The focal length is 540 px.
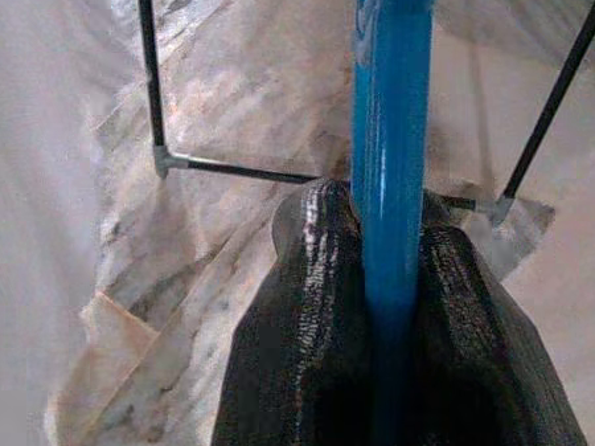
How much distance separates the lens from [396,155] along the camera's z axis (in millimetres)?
60

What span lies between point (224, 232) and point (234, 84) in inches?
11.03

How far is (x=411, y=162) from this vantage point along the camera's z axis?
6.0cm

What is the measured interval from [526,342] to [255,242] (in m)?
0.799

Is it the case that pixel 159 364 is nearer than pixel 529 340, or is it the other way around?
pixel 529 340

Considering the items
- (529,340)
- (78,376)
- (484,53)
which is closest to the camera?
(529,340)

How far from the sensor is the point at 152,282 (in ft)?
2.705

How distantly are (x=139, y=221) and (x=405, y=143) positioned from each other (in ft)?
2.755

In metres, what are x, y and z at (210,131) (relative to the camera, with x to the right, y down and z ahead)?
(-0.148, -0.156, 0.920)

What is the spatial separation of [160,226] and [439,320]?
0.828 metres

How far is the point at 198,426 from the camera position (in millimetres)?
751

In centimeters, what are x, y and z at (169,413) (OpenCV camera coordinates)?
(-17.3, 25.9, 75.7)

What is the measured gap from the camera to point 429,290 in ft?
0.212

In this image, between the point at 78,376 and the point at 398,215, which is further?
the point at 78,376

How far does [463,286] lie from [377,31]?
0.031 m

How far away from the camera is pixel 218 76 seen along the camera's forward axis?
96.1cm

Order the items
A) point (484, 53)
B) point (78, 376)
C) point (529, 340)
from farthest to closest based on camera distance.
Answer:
1. point (484, 53)
2. point (78, 376)
3. point (529, 340)

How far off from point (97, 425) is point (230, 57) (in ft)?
2.079

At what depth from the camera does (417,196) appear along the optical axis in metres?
0.062

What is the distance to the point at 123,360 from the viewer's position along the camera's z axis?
781 mm

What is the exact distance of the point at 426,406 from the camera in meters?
0.061

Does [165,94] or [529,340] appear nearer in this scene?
[529,340]

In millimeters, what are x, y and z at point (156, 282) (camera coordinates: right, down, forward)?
(-211, 89, 825)
